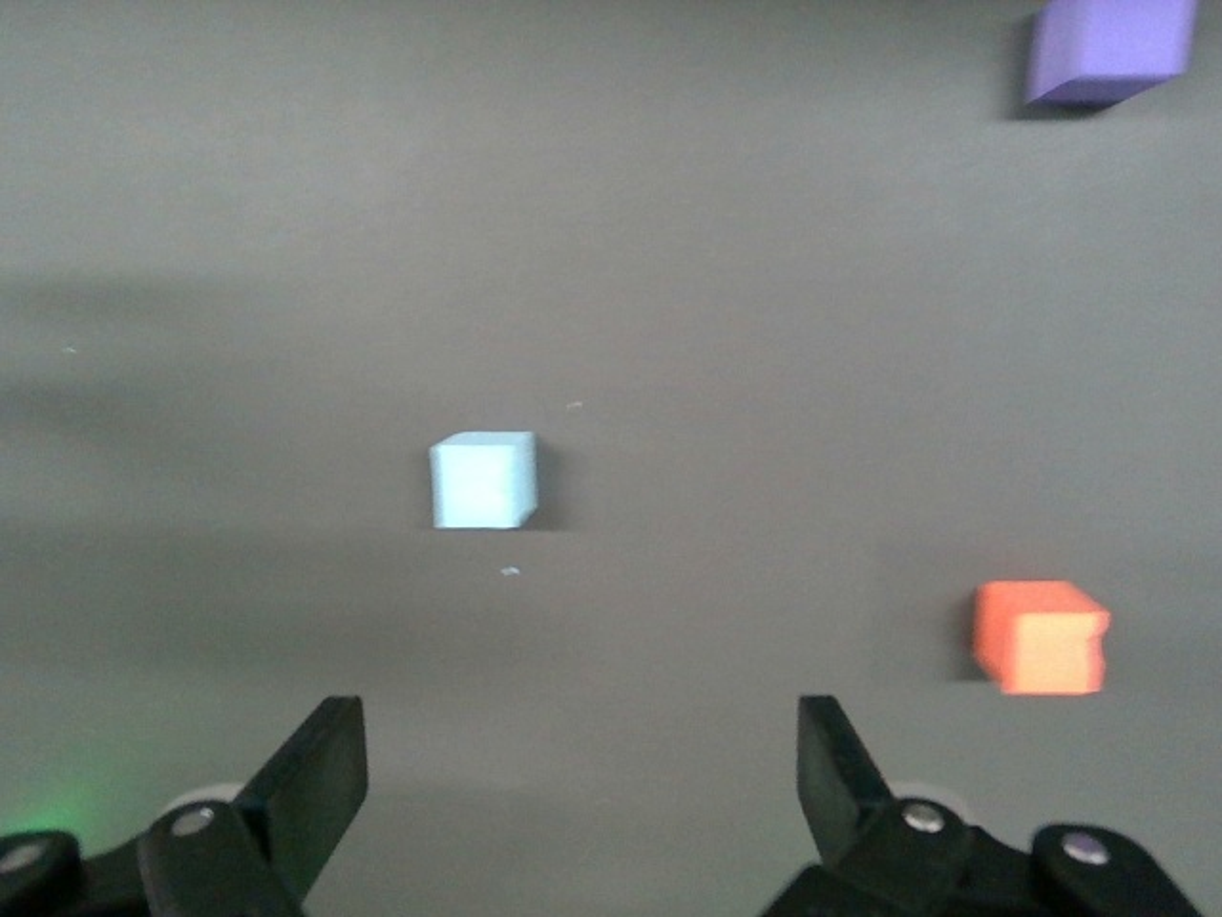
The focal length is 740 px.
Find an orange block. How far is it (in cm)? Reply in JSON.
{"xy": [1037, 629], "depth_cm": 52.7}
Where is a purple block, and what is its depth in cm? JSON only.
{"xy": [1100, 52], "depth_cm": 45.2}
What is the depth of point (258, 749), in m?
0.67
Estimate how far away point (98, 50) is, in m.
0.56
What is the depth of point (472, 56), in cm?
53.6
